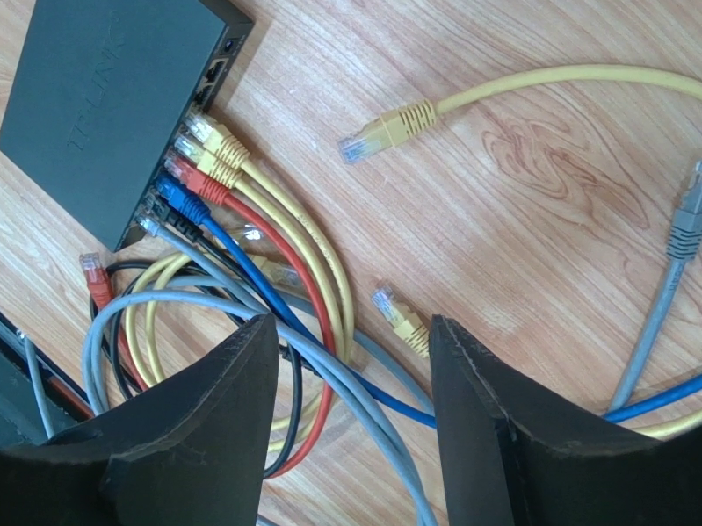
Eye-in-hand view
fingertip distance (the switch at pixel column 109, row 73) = 8.6 inches
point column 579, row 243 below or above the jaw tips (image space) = above
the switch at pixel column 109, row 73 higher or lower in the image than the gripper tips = higher
